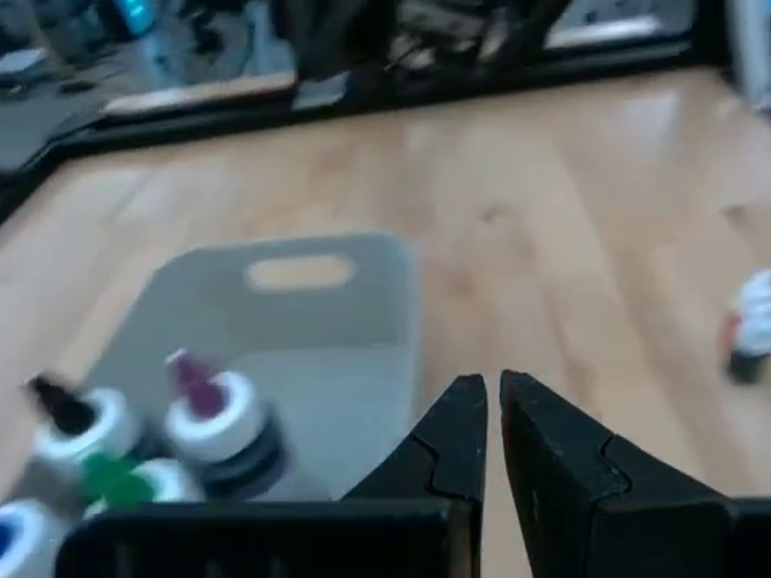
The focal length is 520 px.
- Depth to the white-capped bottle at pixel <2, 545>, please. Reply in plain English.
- 14.7 centimetres, roughly.
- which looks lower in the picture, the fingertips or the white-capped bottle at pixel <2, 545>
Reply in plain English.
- In the picture, the white-capped bottle at pixel <2, 545> appears lower than the fingertips.
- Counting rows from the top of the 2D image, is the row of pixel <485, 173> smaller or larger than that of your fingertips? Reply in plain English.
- The row number is smaller for pixel <485, 173>.
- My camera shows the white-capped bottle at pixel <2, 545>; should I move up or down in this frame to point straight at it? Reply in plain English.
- Needs to go down.
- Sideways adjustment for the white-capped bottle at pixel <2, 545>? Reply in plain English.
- Roughly 13.5 centimetres left.
